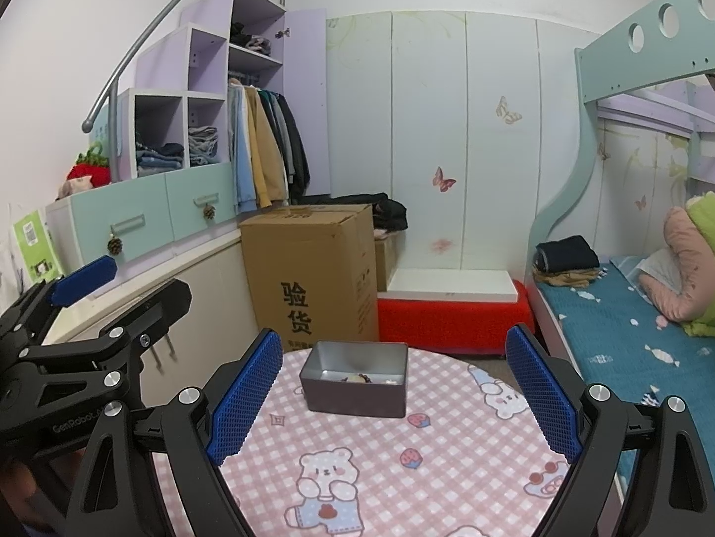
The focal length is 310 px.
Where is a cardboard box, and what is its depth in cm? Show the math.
Pixel: (386, 249)
Edges: (389, 233), (389, 281)
Span in the image = 281 - 233 = 48 px
Real span ≈ 24.5 cm
Distance = focal length * real span / span in the image = 310 * 24.5 / 48 = 158.2 cm
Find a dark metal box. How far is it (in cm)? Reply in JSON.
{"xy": [331, 363], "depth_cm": 47.7}
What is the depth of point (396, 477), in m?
0.29
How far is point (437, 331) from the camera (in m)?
1.46
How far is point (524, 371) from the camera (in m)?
0.10
